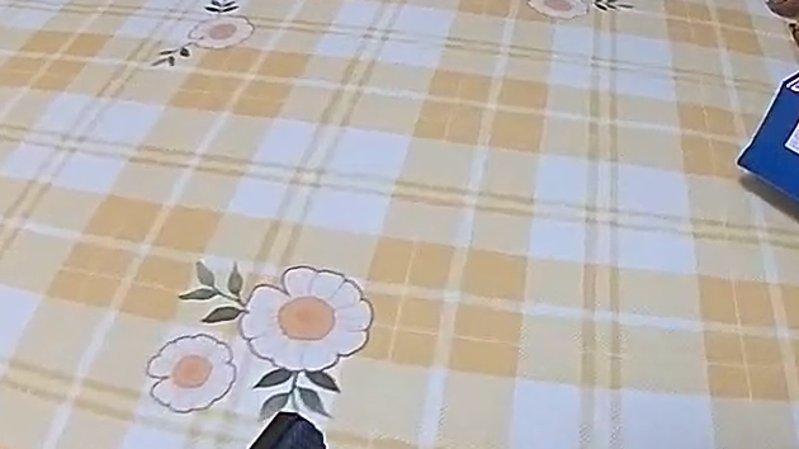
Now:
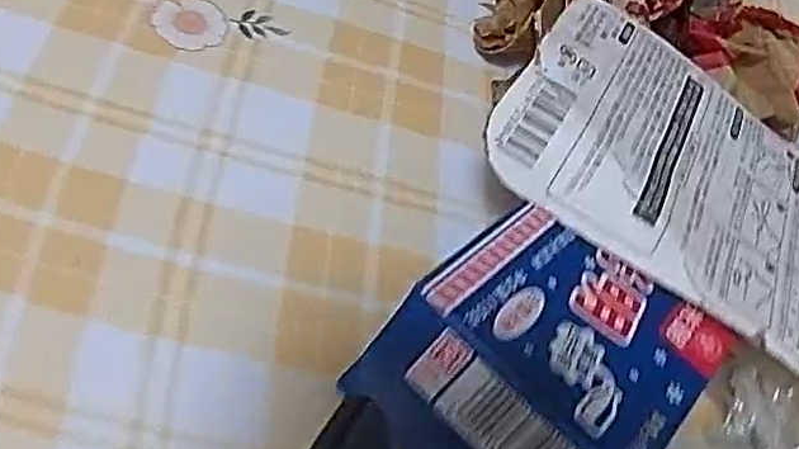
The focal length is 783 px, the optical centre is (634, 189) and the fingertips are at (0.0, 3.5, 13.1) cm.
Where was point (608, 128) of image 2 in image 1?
out of view
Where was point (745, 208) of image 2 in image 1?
out of view
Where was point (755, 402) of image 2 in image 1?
out of view
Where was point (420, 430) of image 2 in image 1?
out of view
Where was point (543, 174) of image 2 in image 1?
out of view
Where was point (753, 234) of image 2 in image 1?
out of view
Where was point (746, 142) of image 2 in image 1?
out of view
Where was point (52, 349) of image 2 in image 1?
[516, 170]
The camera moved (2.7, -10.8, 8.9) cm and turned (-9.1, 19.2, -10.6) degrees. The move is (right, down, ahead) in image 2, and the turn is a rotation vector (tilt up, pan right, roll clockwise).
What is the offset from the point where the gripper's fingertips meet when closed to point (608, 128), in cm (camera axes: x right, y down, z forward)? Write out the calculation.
Match in image 1: out of view, so can't triangulate
Depth ~ 25.1 cm
Right of the camera = (x - centre x) * depth / focal length = (608 - 634) * 25.1 / 783 = -0.8 cm
Down from the camera = (y - centre y) * depth / focal length = (128 - 189) * 25.1 / 783 = -2.0 cm
From the fingertips = (right, down, depth) - fingertips = (-0.8, -2.0, 25.1) - (0.0, 3.5, 13.1) = (-0.8, -5.5, 12.0) cm
Between the fingers? no
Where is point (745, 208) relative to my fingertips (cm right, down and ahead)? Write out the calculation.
Match in image 1: out of view, so can't triangulate
Depth ~ 28.1 cm
Right of the camera = (x - centre x) * depth / focal length = (745 - 634) * 28.1 / 783 = 4.0 cm
Down from the camera = (y - centre y) * depth / focal length = (208 - 189) * 28.1 / 783 = 0.7 cm
From the fingertips = (right, down, depth) - fingertips = (4.0, 0.7, 28.1) - (0.0, 3.5, 13.1) = (4.0, -2.8, 15.0) cm
Between the fingers? no
